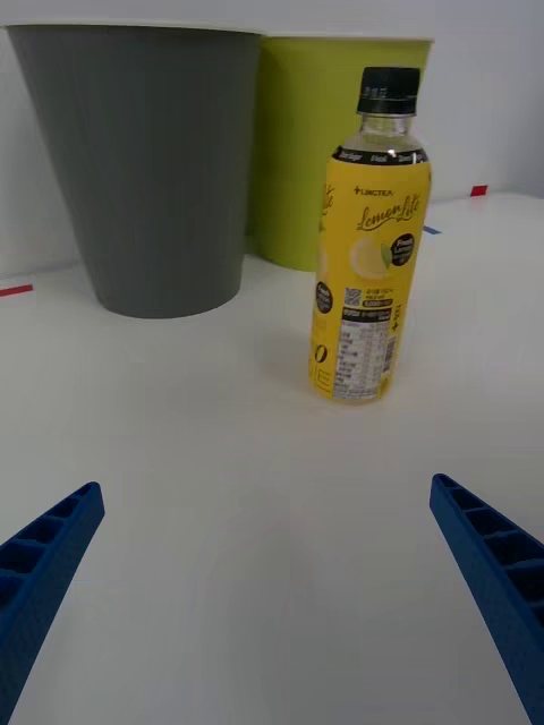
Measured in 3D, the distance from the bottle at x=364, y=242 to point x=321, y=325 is 67 mm.
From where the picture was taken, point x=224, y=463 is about 277 mm away.
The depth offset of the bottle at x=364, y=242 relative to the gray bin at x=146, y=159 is -84 mm.
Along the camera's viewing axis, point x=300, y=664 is 184 mm out.
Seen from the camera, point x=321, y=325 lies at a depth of 303 mm.
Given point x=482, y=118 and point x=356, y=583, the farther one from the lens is point x=482, y=118.
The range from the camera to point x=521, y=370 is 364 mm.
